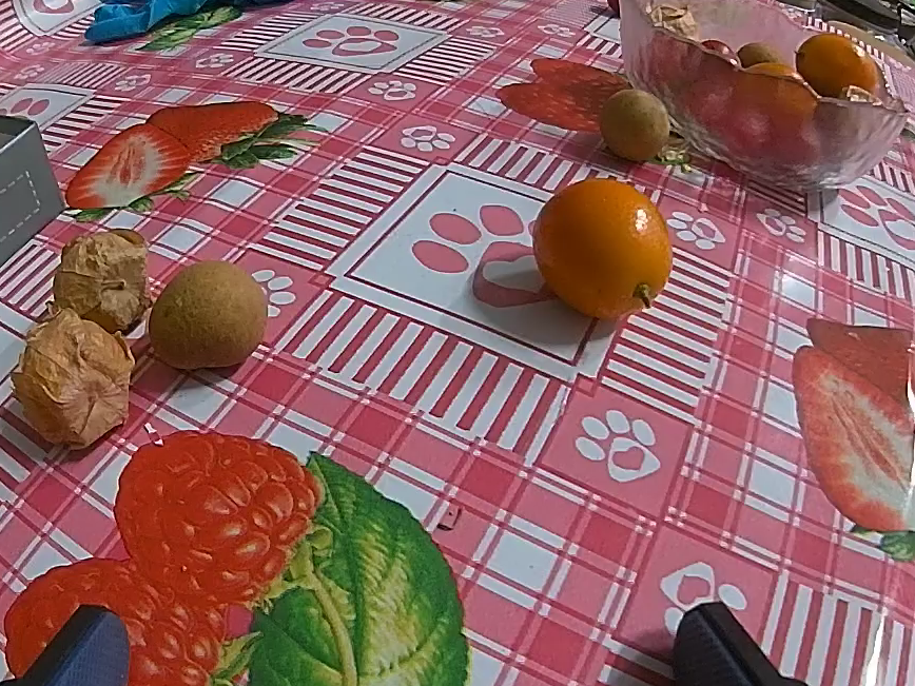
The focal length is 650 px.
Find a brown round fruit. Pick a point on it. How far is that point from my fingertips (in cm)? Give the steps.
Where the fingertips would meet: at (404, 609), depth ≈ 12.9 cm
Brown round fruit: at (208, 316), depth ≈ 13.6 cm
Ahead = object depth − fingertip depth = 13.6 − 12.9 = 0.7 cm
Right of the fingertips ≈ -4.3 cm
Down from the fingertips ≈ -6.1 cm
Total distance = √(ahead² + right² + down²) = √(0.7² + (-4.3)² + (-6.1)²) = 7.5 cm
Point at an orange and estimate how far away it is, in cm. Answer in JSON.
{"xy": [603, 248], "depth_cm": 13.9}
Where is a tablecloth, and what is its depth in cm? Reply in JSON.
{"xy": [522, 448], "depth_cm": 13.6}
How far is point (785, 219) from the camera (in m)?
0.192
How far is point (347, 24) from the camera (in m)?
0.288
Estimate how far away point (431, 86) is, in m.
0.237
